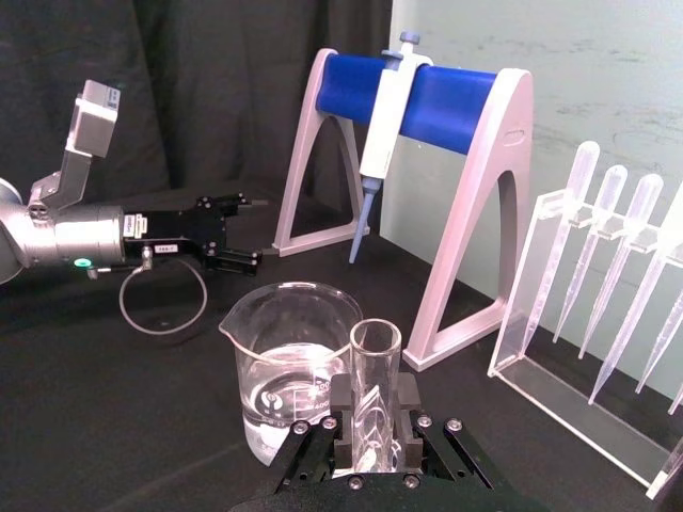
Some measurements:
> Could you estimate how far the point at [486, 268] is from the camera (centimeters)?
90.3 centimeters
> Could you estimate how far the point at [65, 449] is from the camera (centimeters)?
33.0 centimeters
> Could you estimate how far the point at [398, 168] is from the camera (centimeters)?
103.0 centimeters
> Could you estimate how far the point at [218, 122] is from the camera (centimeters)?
83.2 centimeters
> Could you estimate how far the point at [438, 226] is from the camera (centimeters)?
98.1 centimeters
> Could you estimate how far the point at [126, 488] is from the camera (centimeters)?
30.6 centimeters
